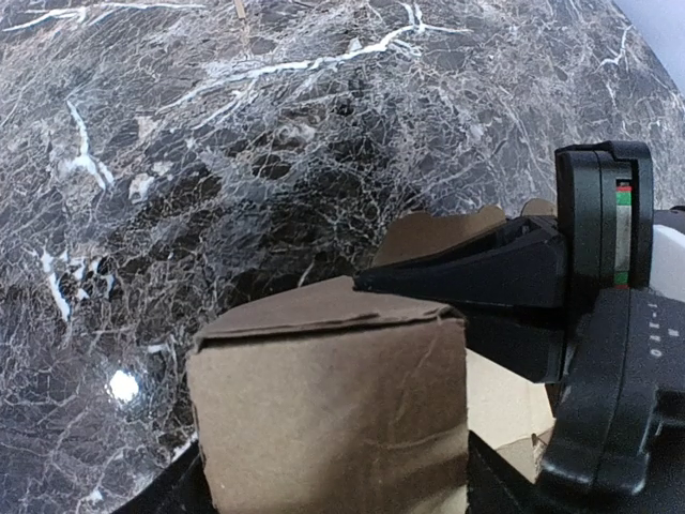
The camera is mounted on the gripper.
[request] How far do you reckon the box at pixel (333, 418) is from pixel (145, 210)? (Unit: inches)
[reply] Somewhere around 5.9 inches.
[request] Pixel (233, 24) from pixel (485, 232), distance? (Unit: inches)
[reply] Roughly 7.7 inches in a straight line.
[request] How far off is the box at pixel (333, 418) from whoever took this picture? (Unit: inches)
[reply] Close to 2.7 inches.
[request] Tell me which of pixel (349, 412) and pixel (488, 344) is more distant from the lens.
[reply] It would be pixel (488, 344).
[request] How far from the camera would you say pixel (233, 24) is? (Unit: inches)
[reply] That's 7.7 inches.
[request] Estimate how far from the lens pixel (485, 232) is. (Unit: inches)
[reply] Approximately 5.7 inches.
[request] From where this photo was taken, how far away is pixel (545, 299)? (Unit: inches)
[reply] About 3.7 inches from the camera.
[request] distance camera pixel (145, 210)
(Unit: inches)
[reply] That's 6.7 inches.
